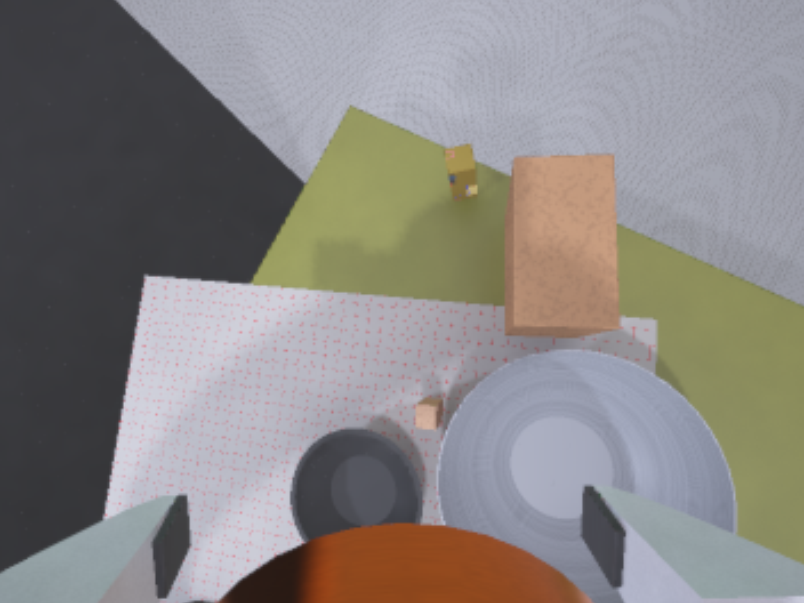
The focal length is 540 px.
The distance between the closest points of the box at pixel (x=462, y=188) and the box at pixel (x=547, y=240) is 29 millimetres.
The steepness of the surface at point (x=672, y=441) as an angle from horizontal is 57 deg.
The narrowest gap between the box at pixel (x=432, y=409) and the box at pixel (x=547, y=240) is 68 millimetres.
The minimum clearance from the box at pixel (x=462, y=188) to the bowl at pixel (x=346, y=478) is 190 millimetres.
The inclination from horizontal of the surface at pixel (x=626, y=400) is 51 deg.
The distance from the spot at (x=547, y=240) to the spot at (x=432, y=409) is 144 millimetres.
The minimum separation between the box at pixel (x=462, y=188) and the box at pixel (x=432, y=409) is 158 millimetres.
